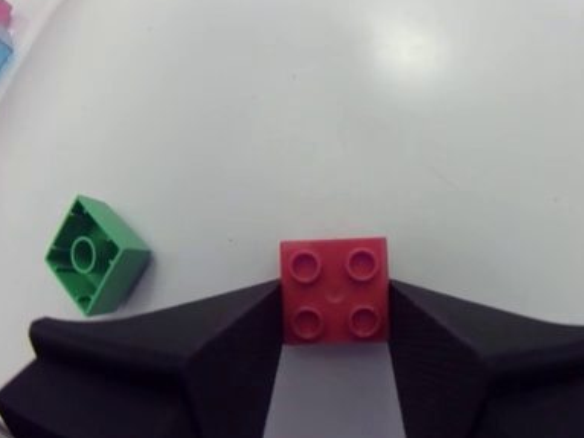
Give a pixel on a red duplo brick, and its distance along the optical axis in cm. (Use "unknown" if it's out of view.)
(336,273), 9.3 cm

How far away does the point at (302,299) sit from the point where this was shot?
9.3 cm.

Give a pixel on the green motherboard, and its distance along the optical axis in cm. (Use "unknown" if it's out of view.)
unknown

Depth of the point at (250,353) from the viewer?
6.7 cm.

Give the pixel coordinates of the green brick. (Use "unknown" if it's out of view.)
(95,257)

